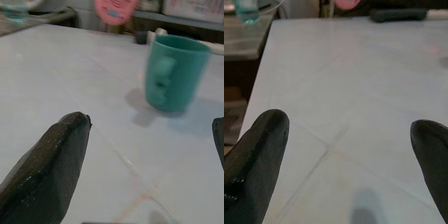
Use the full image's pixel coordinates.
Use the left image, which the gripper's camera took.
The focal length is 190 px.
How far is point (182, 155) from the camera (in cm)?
21.1
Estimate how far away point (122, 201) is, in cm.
15.6
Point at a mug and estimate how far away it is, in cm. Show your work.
Position in the image: (174, 72)
Edges: (147, 67), (199, 80)
Apparent size = sqrt((199 - 147)**2 + (80 - 67)**2) = 54 px
Physical size ~ 7.0 cm
Distance from the camera = focal length * physical size / apparent size = 190 * 7.0 / 54 = 24.6 cm
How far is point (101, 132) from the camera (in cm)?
22.5
